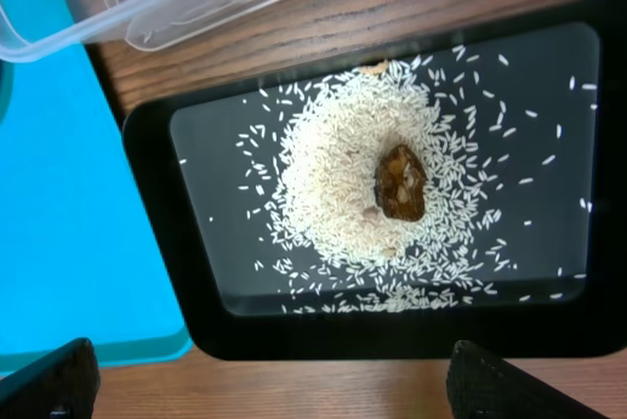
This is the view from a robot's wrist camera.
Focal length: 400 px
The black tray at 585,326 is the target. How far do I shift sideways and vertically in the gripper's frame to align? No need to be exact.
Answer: 0.19 meters right, then 0.09 meters down.
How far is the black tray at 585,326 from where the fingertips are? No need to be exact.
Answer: Approximately 0.24 meters.
